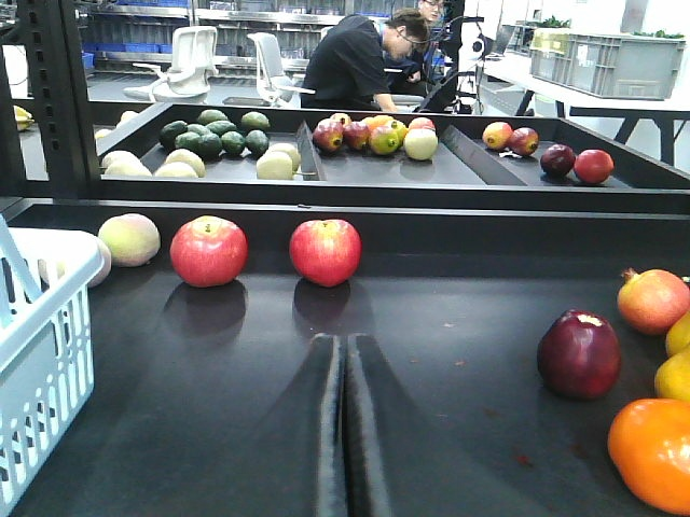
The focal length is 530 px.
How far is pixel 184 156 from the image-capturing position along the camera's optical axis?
1056 millimetres

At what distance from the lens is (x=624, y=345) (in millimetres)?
637

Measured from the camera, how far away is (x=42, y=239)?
480 millimetres

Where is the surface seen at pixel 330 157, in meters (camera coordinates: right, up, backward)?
(-0.032, 0.218, -1.373)

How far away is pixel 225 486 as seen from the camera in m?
0.06

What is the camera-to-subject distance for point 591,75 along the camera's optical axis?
211.4 cm

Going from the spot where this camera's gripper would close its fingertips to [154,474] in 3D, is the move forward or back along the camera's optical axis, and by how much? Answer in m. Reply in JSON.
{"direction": "forward", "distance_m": 0.313}

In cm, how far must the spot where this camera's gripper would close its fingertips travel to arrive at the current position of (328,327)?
53.0

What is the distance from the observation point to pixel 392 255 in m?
0.85

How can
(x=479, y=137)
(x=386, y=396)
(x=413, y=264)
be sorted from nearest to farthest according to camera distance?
(x=386, y=396) < (x=413, y=264) < (x=479, y=137)

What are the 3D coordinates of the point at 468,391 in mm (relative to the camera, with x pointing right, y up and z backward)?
(128, -152, -546)

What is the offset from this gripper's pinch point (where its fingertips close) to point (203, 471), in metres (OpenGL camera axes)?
(-0.113, -0.156, -0.318)

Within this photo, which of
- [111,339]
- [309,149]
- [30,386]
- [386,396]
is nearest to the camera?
[386,396]

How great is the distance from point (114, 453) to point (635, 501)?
16.70 inches

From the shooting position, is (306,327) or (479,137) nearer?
(306,327)

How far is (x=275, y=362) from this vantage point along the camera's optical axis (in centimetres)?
57.6

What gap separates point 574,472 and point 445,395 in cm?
13.0

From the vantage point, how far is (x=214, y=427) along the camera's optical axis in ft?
1.59

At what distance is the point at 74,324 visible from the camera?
452 mm

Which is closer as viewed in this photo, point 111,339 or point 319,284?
point 111,339

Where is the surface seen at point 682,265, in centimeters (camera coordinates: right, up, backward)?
(53.8, -3.6, -85.2)

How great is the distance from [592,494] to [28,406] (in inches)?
17.24

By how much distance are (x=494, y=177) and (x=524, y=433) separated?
784 millimetres

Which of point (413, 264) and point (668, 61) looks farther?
point (668, 61)

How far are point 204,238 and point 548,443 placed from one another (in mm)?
455

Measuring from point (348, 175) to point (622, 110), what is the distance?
1.27 metres

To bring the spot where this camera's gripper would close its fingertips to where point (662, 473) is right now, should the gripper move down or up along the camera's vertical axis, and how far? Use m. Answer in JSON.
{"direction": "down", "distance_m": 0.141}
